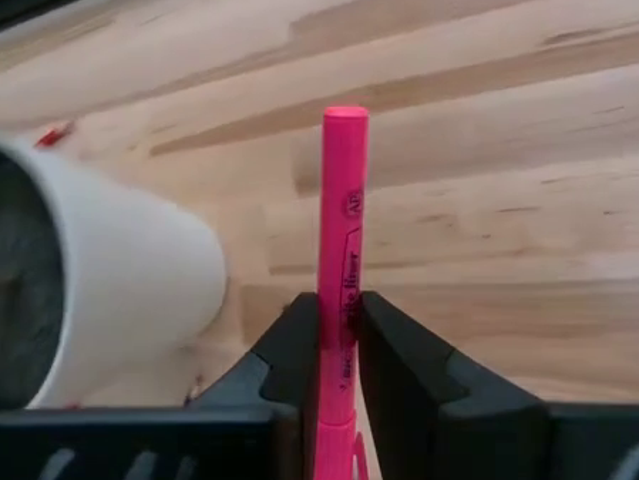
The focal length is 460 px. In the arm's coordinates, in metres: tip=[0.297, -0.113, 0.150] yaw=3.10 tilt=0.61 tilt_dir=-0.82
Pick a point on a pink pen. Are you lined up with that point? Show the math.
Pink pen: at (343, 262)
Spot straight below the gripper: (448, 281)
Offset right in the image ≈ 0.003 m
Offset up in the image ≈ 0.011 m
Image right, in the arm's axes = (cos(yaw), sin(yaw)) = (cos(3.10), sin(3.10)) = (-0.999, 0.042)
Image up, in the arm's axes = (-sin(yaw), cos(yaw)) = (-0.042, -0.999)
Move = offset right × image right + offset up × image up = 0.003 × (-0.999, 0.042) + 0.011 × (-0.042, -0.999) = (-0.003, -0.011) m
Goal = tip + move = (0.297, -0.113) + (-0.003, -0.011) = (0.294, -0.124) m
Distance to move = √((-0.003)² + (-0.011)²) = 0.011 m
Lined up (within 0.02 m)? 0.011 < 0.02, so yes
